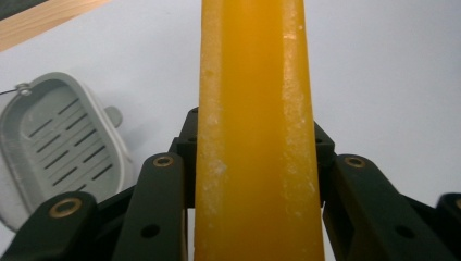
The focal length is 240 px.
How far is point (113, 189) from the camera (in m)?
0.172
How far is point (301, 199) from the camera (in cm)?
6.9
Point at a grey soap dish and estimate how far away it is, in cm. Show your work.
Pixel: (64, 154)
Endpoints: (4, 160), (120, 122)
Apparent size = √((120 − 4)² + (160 − 122)²) = 122 px
True size ≈ 9.4 cm
Depth = focal length × true size / apparent size = 240 × 9.4 / 122 = 18.5 cm
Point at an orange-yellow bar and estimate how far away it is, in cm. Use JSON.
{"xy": [258, 204], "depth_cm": 6.8}
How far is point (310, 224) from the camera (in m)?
0.067
